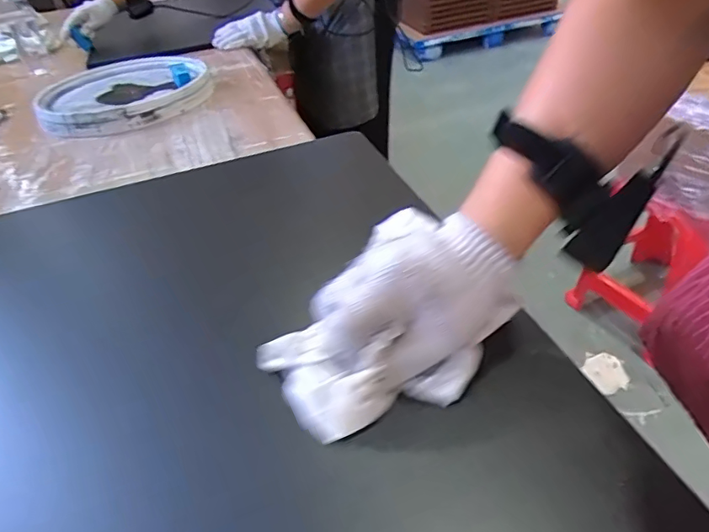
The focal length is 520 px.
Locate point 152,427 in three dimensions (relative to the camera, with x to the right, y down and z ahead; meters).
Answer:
(-0.316, 0.252, 0.815)

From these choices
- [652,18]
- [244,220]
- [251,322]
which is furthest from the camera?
[251,322]

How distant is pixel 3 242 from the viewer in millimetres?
654

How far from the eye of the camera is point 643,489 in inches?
10.74

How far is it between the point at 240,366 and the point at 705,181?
1016 millimetres

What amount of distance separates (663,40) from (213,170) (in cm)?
51.5

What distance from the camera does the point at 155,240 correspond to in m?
0.70

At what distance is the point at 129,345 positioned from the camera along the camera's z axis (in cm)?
77.5

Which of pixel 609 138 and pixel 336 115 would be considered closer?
pixel 609 138

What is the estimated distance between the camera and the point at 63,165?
78.0 centimetres

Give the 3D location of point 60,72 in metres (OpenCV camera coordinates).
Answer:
(-0.729, -0.479, 1.290)

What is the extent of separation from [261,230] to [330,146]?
0.500ft

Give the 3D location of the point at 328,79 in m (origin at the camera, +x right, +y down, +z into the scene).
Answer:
(-0.070, -0.512, 1.428)

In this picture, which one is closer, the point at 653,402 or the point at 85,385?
the point at 85,385

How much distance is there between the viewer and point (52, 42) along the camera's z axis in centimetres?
146.6

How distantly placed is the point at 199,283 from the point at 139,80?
54.5 cm

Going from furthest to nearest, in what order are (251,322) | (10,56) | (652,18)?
1. (10,56)
2. (251,322)
3. (652,18)

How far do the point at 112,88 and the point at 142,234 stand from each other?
489 millimetres

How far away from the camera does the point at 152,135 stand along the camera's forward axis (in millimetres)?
813

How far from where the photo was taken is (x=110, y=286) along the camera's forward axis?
0.73 metres

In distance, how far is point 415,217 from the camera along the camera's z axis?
0.45 m

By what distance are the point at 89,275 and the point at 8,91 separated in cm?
82.4

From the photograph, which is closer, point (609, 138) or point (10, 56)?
point (609, 138)
